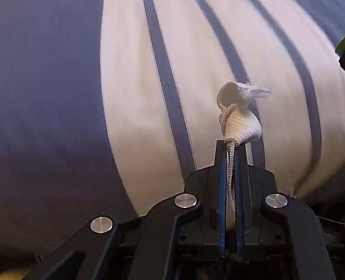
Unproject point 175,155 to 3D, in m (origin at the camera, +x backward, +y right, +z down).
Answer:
(-0.186, 0.002, 0.011)

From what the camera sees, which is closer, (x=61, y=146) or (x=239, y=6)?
(x=61, y=146)

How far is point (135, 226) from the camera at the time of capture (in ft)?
0.273

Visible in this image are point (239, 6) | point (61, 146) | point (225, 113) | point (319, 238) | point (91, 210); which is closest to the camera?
point (319, 238)

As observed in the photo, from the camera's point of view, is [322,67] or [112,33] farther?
[112,33]

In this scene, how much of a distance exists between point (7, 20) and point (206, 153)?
26.3 cm

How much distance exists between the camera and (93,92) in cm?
18.8

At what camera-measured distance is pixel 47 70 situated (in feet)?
0.652

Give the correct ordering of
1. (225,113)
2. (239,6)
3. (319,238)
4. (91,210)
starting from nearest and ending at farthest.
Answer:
(319,238) → (225,113) → (91,210) → (239,6)

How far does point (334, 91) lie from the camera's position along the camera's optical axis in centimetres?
19.2

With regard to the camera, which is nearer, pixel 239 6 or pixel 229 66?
pixel 229 66

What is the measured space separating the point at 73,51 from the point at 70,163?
0.306 feet

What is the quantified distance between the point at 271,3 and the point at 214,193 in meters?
0.234

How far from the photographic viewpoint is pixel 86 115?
0.597ft

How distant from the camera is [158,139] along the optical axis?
0.182 m

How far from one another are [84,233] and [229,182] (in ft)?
0.177

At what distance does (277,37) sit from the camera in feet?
0.680

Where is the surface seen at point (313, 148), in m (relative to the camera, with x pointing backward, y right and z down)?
(-0.202, 0.114, 0.011)

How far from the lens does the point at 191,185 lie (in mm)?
97

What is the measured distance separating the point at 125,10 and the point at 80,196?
17.4 cm

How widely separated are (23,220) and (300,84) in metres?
0.259

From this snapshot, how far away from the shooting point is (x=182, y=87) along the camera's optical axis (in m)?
0.188

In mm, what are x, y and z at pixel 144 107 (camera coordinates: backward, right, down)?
(-184, -20, -22)
